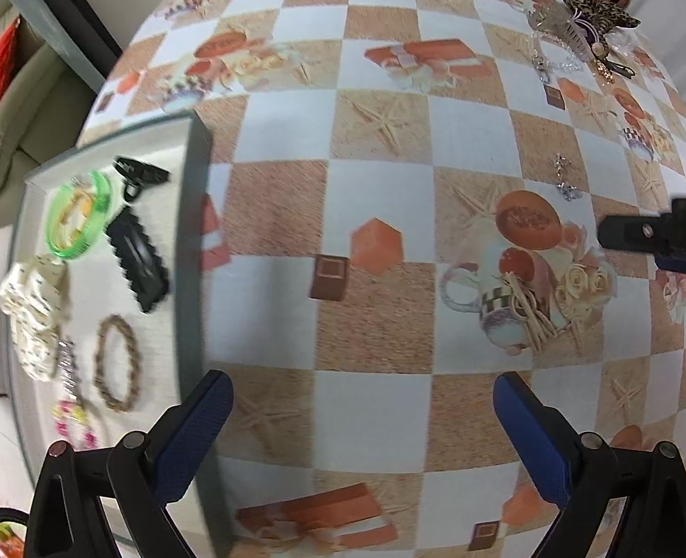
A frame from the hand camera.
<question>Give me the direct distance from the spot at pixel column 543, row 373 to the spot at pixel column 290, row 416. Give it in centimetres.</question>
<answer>approx. 16.1 centimeters</answer>
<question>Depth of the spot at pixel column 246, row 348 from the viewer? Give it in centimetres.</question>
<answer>approx. 17.9 centimeters</answer>
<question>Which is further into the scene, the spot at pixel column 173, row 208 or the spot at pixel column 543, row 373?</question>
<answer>the spot at pixel column 173, row 208</answer>
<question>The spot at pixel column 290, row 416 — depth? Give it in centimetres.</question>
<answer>approx. 17.1 centimeters</answer>
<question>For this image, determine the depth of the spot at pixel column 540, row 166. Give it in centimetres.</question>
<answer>approx. 19.0 centimeters</answer>
